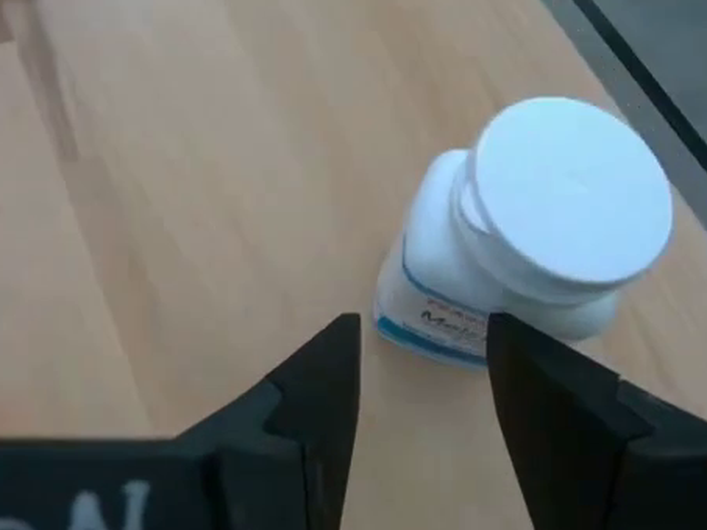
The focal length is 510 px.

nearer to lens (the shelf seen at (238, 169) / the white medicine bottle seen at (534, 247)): the white medicine bottle
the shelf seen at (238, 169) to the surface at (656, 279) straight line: 15.0 cm
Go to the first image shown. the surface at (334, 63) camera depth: 19.0 cm
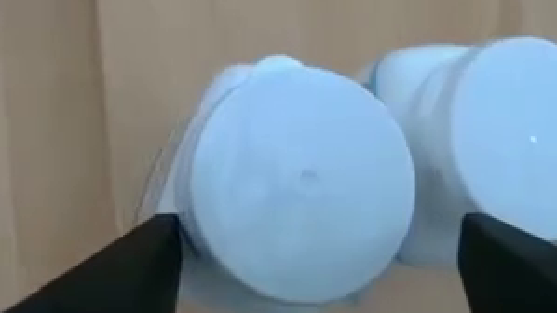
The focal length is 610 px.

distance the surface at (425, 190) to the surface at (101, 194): 22.4 cm
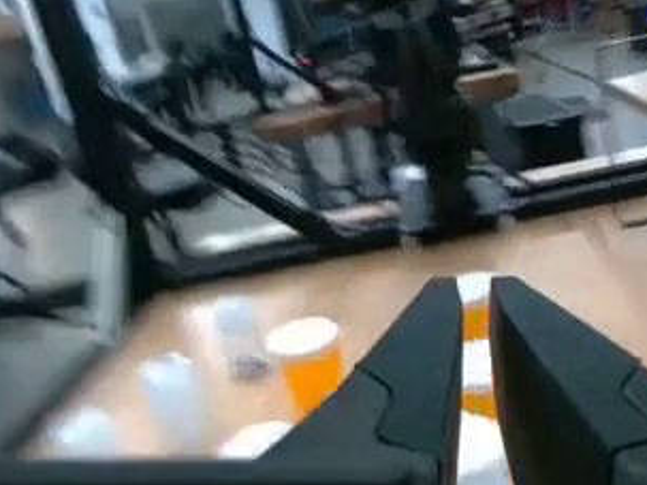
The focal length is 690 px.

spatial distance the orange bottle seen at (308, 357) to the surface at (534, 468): 36.5 cm
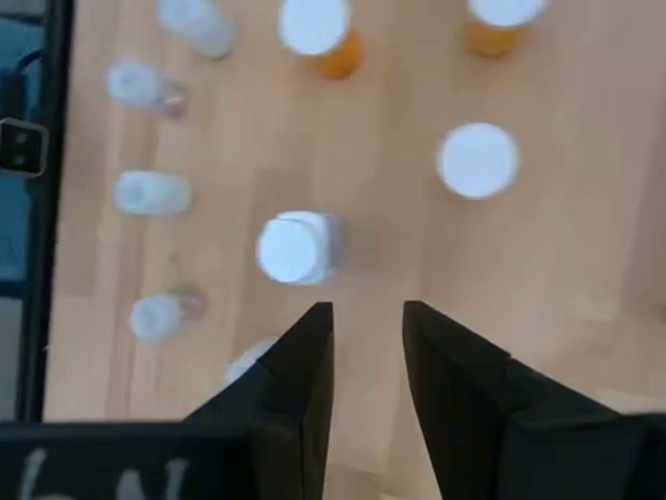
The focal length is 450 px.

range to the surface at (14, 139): 36.7 cm
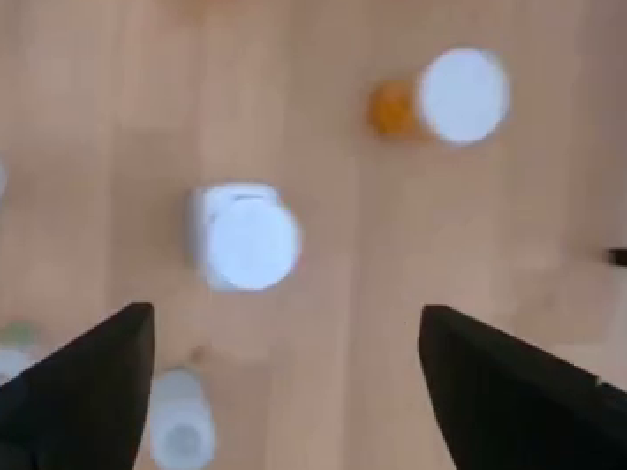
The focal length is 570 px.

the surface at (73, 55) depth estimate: 28.3 cm
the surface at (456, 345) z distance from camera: 9.5 cm
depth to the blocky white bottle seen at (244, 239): 23.6 cm
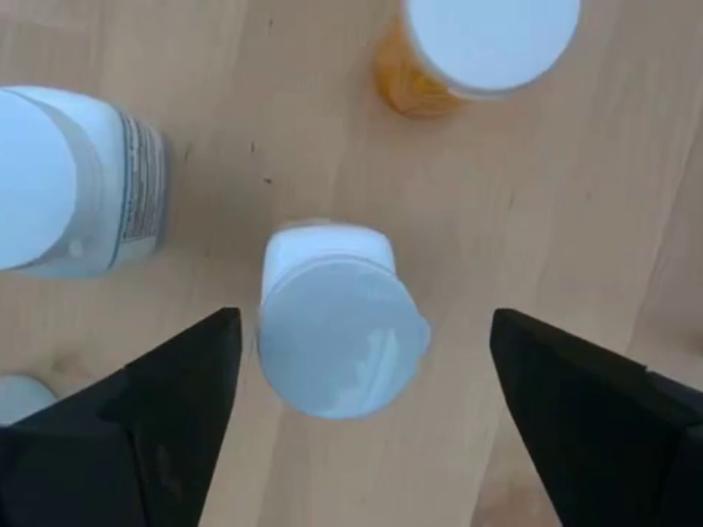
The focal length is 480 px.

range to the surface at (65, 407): 6.3 cm
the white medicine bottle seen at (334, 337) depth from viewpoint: 10.7 cm
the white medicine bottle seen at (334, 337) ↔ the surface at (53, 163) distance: 7.1 cm
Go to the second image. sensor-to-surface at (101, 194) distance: 30.6 cm
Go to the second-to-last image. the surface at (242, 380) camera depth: 33.0 cm
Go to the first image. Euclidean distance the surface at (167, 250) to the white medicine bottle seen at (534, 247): 11.5 cm
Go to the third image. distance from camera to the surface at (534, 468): 8.6 cm
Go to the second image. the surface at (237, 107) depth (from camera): 9.6 cm
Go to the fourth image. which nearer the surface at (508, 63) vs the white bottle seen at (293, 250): the white bottle seen at (293, 250)
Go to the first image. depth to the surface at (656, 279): 17.3 cm
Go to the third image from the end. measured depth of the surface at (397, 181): 34.6 cm
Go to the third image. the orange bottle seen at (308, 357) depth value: 44.6 cm
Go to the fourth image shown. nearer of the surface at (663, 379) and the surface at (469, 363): the surface at (469, 363)
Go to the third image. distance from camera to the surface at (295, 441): 6.3 cm
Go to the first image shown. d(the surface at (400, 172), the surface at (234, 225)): 5.9 cm
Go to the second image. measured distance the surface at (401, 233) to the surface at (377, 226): 0.4 cm
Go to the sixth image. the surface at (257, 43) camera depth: 17.9 cm
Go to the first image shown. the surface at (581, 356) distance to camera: 8.8 cm
